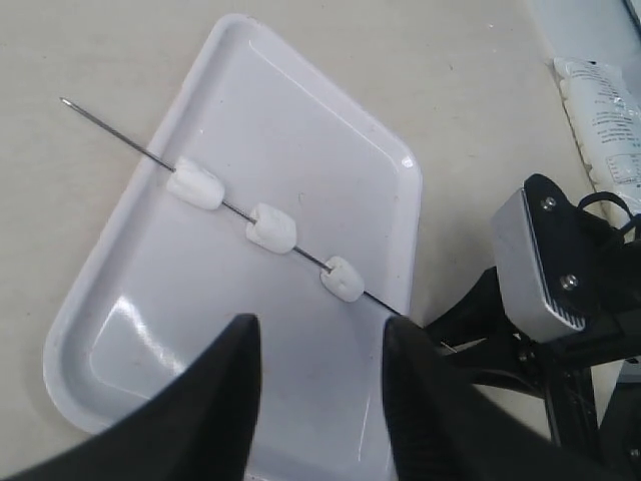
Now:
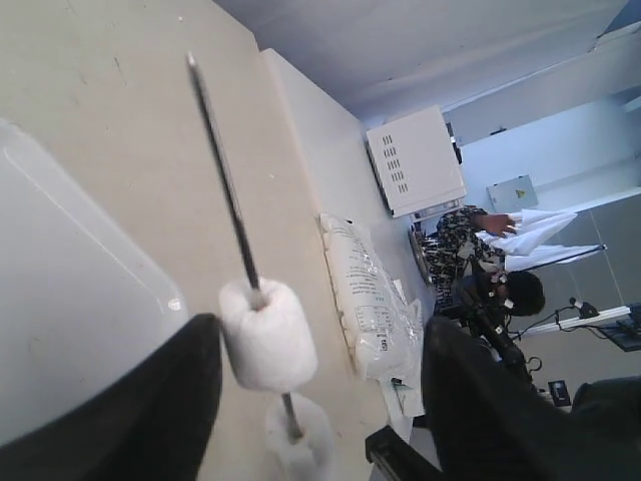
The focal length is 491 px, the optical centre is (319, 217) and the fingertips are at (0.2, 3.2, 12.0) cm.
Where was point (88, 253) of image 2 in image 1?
[328, 123]
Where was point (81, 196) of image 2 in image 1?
[315, 74]
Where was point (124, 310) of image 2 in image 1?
[365, 169]
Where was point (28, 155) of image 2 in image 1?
[267, 44]
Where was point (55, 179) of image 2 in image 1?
[291, 62]
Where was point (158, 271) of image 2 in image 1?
[388, 133]
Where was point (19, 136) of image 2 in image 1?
[257, 28]
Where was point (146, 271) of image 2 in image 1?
[378, 134]
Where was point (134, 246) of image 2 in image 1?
[365, 112]
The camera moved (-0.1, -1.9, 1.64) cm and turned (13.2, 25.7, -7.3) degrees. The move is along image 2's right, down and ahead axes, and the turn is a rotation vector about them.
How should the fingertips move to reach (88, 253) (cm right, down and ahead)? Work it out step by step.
Same point in image 1: (328, 123)
Lens distortion: small
With the camera's turn undone = (328, 123) rotated by (-13.2, -25.7, 7.3) degrees = (101, 222)
Shift in y = 222 - 253 = -31 px
Pixels from centre = 222 - 217 = 5 px
Depth = (focal length * move down - pixels from centre * move ahead) / shift = (491 * (-1.9) - 5 * 1.64) / (-31) = (-932.9 - 8.2) / (-31) = -941.1 / (-31) = 30.4 cm
Right of the camera ≈ -14.1 cm
Down from the camera ≈ 2.2 cm
Offset = (right, down, depth) - fingertips = (-14.1, 2.2, 30.4) - (0.2, 3.2, 12.0) = (-14.3, -1.0, 18.4) cm
Between the fingers? no
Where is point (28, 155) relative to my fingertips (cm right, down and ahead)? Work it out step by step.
Same point in image 1: (267, 44)
Lens distortion: small
With the camera's turn undone = (267, 44) rotated by (-13.2, -25.7, 7.3) degrees = (45, 128)
Shift in y = 128 - 155 = -27 px
Pixels from centre = 128 - 217 = -89 px
Depth = (focal length * move down - pixels from centre * move ahead) / shift = (491 * (-1.9) - (-89) * 1.64) / (-27) = (-932.9 - (-145.96)) / (-27) = -786.94 / (-27) = 29.1 cm
Right of the camera ≈ -17.0 cm
Down from the camera ≈ -3.6 cm
Offset = (right, down, depth) - fingertips = (-17.0, -3.6, 29.1) - (0.2, 3.2, 12.0) = (-17.2, -6.8, 17.1) cm
Between the fingers? no
